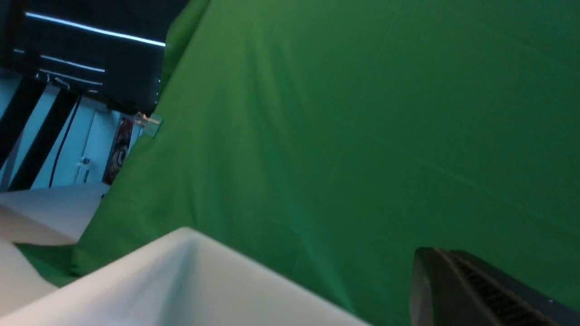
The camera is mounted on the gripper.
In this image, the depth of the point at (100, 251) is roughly 25.5 in.
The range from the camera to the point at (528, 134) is 28.0 in.
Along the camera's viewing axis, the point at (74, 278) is 24.5 in out.
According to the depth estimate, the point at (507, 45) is 28.0 in from the camera.
